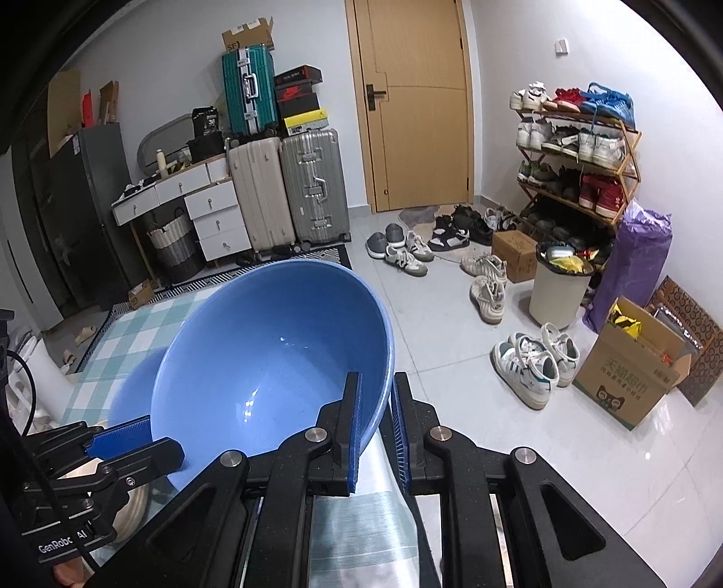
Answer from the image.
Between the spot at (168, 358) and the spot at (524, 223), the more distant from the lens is the spot at (524, 223).
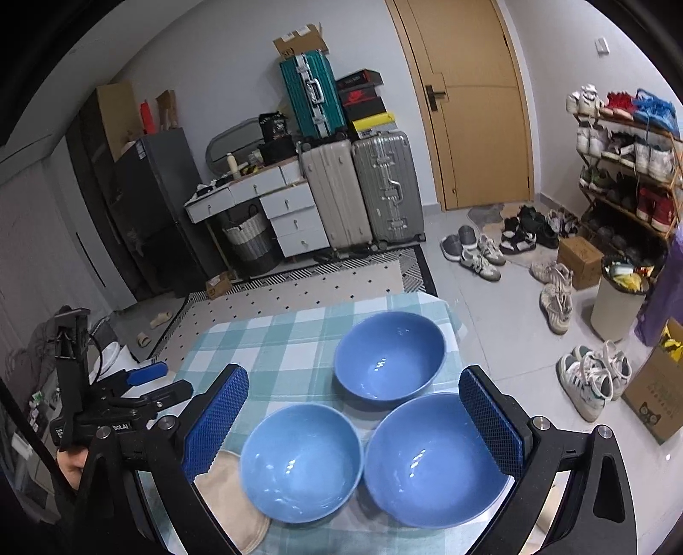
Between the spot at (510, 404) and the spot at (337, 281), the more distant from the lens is the spot at (337, 281).
